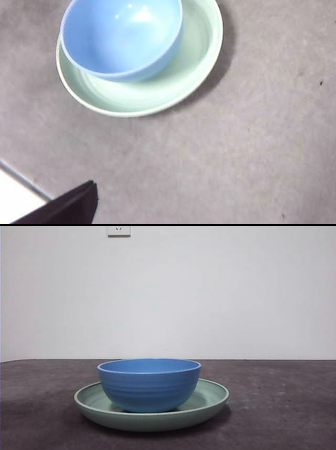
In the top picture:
Q: How big is the sideways gap from the hand to the bowl @ 122,23, and which way? Tell me briefly.
A: Approximately 0.116 metres left.
Q: How far does the hand need to go straight ahead to be even with the bowl @ 122,23? Tell me briefly.
A: About 0.310 metres, forward only.
Q: Tell me whether the hand should shift up or down, as the wrist camera sees it, to point at the bowl @ 122,23. Answer in a sentence.
A: That's a move up.
